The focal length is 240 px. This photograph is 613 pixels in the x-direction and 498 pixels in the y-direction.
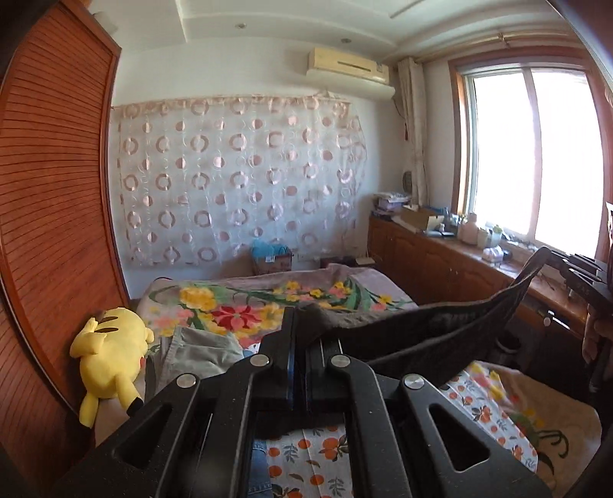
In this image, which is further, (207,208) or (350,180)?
(350,180)

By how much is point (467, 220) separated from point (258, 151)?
171.8 cm

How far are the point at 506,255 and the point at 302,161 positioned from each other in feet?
5.666

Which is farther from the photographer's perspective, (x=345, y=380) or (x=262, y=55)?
(x=262, y=55)

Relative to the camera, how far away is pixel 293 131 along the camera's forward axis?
178.2 cm

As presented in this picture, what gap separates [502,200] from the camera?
127.9 centimetres

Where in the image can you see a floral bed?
(495, 406)

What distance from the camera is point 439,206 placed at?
5.962ft

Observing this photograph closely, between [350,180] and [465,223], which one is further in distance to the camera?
[350,180]

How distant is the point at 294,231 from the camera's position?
2077mm

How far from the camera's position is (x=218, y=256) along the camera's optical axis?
1946 mm

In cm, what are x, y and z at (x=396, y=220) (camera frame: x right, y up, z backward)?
(81.7, 32.2, -192.2)

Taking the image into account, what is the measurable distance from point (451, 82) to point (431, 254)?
5.125 ft

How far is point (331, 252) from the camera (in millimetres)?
2216

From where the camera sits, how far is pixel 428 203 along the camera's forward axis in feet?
6.313

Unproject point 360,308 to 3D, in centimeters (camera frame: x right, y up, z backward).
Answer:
(28.3, -24.4, -111.1)

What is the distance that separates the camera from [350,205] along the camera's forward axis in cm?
211.8

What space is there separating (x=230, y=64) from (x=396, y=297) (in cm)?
215.8
